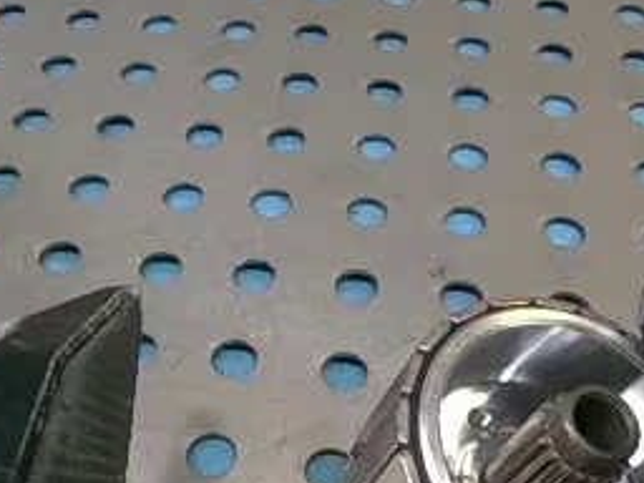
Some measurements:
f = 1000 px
- Out of point (18,338) and point (489,6), which is closer in?
- Out of point (18,338) and point (489,6), closest to the camera is point (18,338).
- distance from camera to point (31,433)?
- In this image, the depth of point (31,433) is roughly 72 mm.
- What depth would a depth sensor at the camera report for point (152,215)?
- The photo places point (152,215) at a depth of 159 mm.
- Let me know the depth of point (310,235).
- The distance from the camera to point (310,235) is 157 mm.
- What distance is point (3,189) from the camera at?
- Seen from the camera, point (3,189) lies at a depth of 162 mm.
- What's the length of the vector from point (31,433) to point (489,6)?
- From point (31,433) to point (489,6) it is 155 mm.
- How far into the scene is point (446,21), counting from the camera?
- The estimated depth of point (446,21) from the camera is 198 mm.
